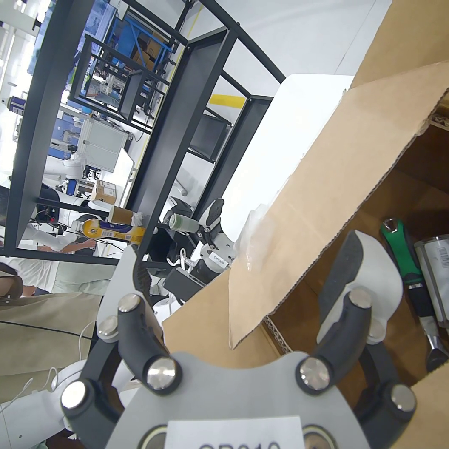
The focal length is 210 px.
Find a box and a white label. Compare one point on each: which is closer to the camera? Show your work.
Box: pixel (104, 191), depth ≈ 153.7 cm
White label: pixel (265, 432), depth ≈ 5.4 cm
Compare the depths: 5.4 < 153.7
Answer: white label
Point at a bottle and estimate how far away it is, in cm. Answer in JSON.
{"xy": [93, 228], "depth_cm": 62.1}
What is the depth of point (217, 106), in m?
1.82
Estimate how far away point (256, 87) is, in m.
1.51
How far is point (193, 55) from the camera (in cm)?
72.2
